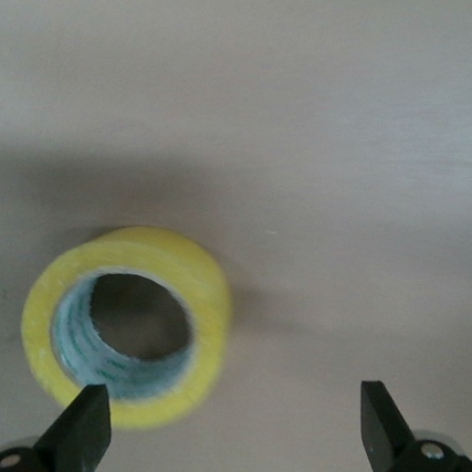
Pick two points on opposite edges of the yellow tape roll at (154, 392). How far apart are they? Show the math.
Real size ≈ 10.5 cm
Edges: (34, 284), (221, 360)
Apparent size = √((221 − 34)² + (360 − 284)²) = 202 px
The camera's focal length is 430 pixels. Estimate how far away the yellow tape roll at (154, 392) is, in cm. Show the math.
Distance = focal length × real size / apparent size = 430 × 10.5 / 202 = 22.4 cm
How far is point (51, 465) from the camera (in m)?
0.112
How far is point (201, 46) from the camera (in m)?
0.246
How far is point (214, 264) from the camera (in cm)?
26.6
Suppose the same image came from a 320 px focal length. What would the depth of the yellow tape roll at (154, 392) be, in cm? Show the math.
Distance = focal length × real size / apparent size = 320 × 10.5 / 202 = 16.6 cm
